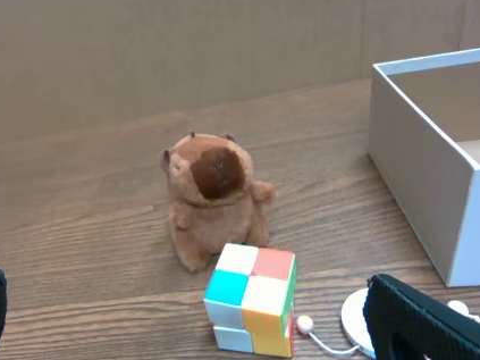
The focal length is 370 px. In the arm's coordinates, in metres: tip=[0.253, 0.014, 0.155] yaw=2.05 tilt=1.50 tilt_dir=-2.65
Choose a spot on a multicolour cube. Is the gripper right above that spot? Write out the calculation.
Multicolour cube: at (249, 293)
Going straight down, the gripper lands: below the image
Offset right in the image ≈ 0.017 m
Offset up in the image ≈ 0.088 m
Image right, in the arm's axes = (cos(yaw), sin(yaw)) = (cos(2.05), sin(2.05)) = (-0.461, 0.887)
Image up, in the arm's axes = (-sin(yaw), cos(yaw)) = (-0.887, -0.461)
Move = offset right × image right + offset up × image up = 0.017 × (-0.461, 0.887) + 0.088 × (-0.887, -0.461) = (-0.086, -0.025) m
Target = tip + move = (0.253, 0.014) + (-0.086, -0.025) = (0.167, -0.011) m
Length of the move = √((-0.086)² + (-0.025)²) = 0.090 m
Lined up (within 0.02 m)? 0.090 ≥ 0.02, so no
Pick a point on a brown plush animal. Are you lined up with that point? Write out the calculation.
Brown plush animal: at (218, 200)
Going straight down, the gripper lands: below the image
Offset right in the image ≈ 0.006 m
Offset up in the image ≈ 0.158 m
Image right, in the arm's axes = (cos(yaw), sin(yaw)) = (cos(2.05), sin(2.05)) = (-0.461, 0.887)
Image up, in the arm's axes = (-sin(yaw), cos(yaw)) = (-0.887, -0.461)
Move = offset right × image right + offset up × image up = 0.006 × (-0.461, 0.887) + 0.158 × (-0.887, -0.461) = (-0.143, -0.068) m
Target = tip + move = (0.253, 0.014) + (-0.143, -0.068) = (0.110, -0.054) m
Length of the move = √((-0.143)² + (-0.068)²) = 0.158 m
Lined up (within 0.02 m)? 0.158 ≥ 0.02, so no
